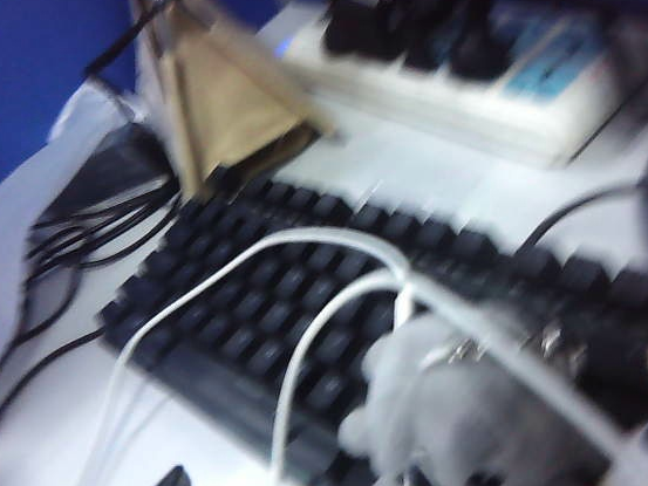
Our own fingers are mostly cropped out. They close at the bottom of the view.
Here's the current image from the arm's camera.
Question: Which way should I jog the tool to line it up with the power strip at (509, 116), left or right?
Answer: right

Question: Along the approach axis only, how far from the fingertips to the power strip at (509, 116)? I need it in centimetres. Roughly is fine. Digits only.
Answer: 24

